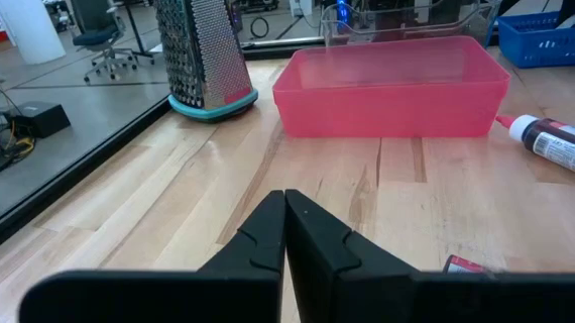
Q: Which half of the photo would you search to find the part of the pink tray at x=421, y=87, left or right?
[A] left [B] right
A: B
Q: If I push the red squeeze bottle at x=547, y=136 from its left side, will it move toward the centre or away from the centre of the photo?
[A] away from the centre [B] toward the centre
A: A
Q: From the camera's view, which side of the gripper, left or right, is opposite the side the red squeeze bottle at x=547, y=136 is on?
[A] right [B] left
A: B
Q: If someone looks at a mirrored copy of this photo, which side, right or left, should they search for the pink tray at x=421, y=87?
[A] right [B] left
A: B
